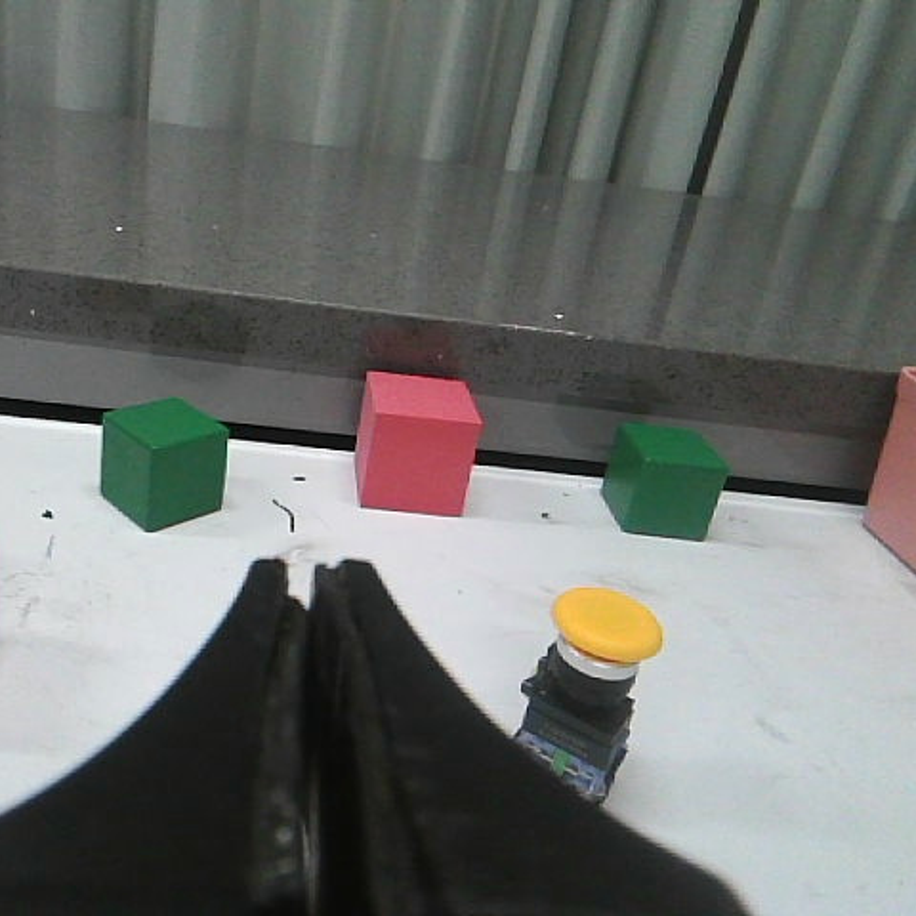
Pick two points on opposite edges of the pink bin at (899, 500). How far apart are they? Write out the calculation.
Real size ~ 10.0 cm
Edge pixels: (897, 386), (897, 556)
Size in pixels = 556 - 386 = 170 px
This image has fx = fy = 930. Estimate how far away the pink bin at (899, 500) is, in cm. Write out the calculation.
Distance from the camera = focal length * real size / size in pixels = 930 * 10.0 / 170 = 54.7 cm
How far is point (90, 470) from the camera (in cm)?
52.5
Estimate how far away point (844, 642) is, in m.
0.466
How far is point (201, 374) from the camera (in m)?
0.573
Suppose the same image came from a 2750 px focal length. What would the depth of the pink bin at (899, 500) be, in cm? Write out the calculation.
Distance from the camera = focal length * real size / size in pixels = 2750 * 10.0 / 170 = 161.8 cm
